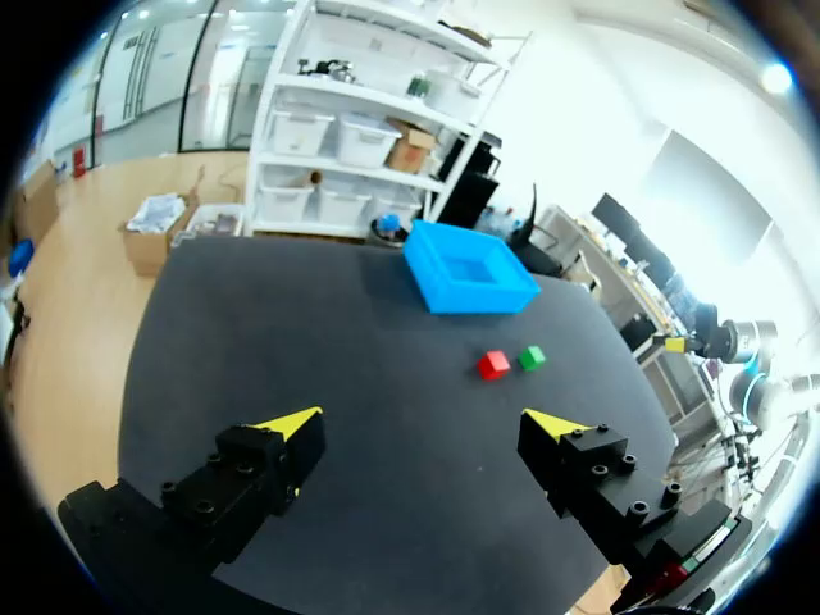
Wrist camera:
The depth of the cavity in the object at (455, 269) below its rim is 68 millimeters.
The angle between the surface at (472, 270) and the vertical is 88 degrees.
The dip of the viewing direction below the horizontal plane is 41 degrees.
